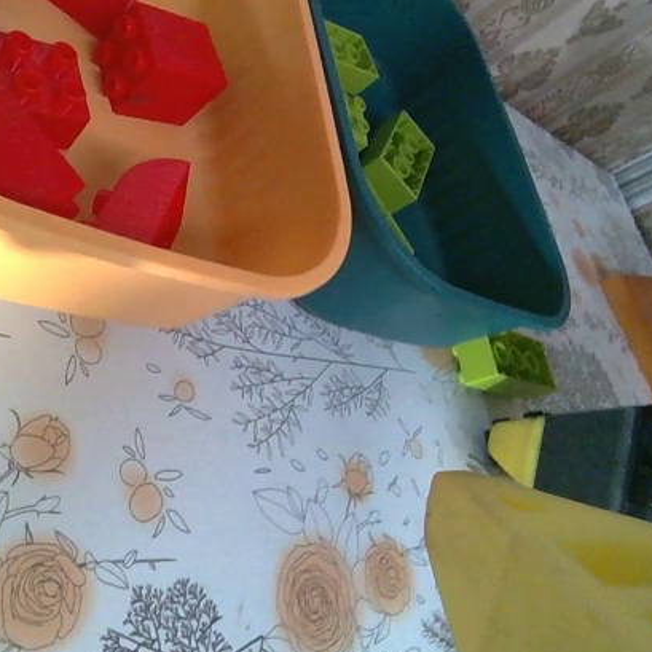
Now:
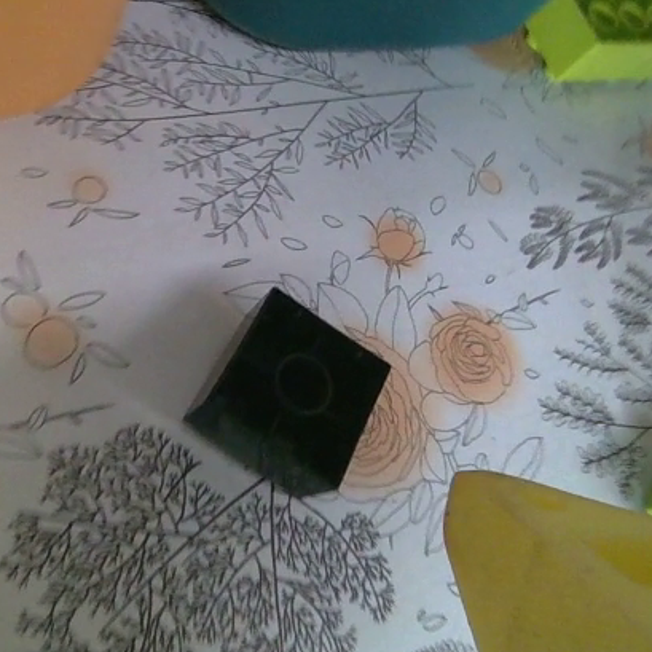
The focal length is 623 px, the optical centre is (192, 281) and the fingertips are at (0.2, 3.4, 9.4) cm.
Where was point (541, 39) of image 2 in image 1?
[461, 353]
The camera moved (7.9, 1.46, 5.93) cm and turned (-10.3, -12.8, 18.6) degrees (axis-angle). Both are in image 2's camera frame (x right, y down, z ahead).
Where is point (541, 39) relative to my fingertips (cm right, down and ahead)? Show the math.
Same point in image 1: (461, 353)
Lens distortion: small
Without the rotation = (461, 353) rotated by (10.3, 12.8, -18.6) degrees = (640, 117)
Disparity in x = 640 − 541 = 99 px
Pixels from centre = 640 − 192 = 448 px
Depth = (focal length × move right − pixels from centre × move ahead) / disparity = (623 × 7.9 − 448 × 5.93) / 99 = (4921.7 − 2656.64) / 99 = 2265.06 / 99 = 22.9 cm
Right of the camera ≈ 13.0 cm
Down from the camera ≈ -9.0 cm
From the fingertips = (right, down, depth) − fingertips = (13.0, -9.0, 22.9) − (0.2, 3.4, 9.4) = (12.8, -12.4, 13.5) cm
Would closing now pinch that exact spot? no
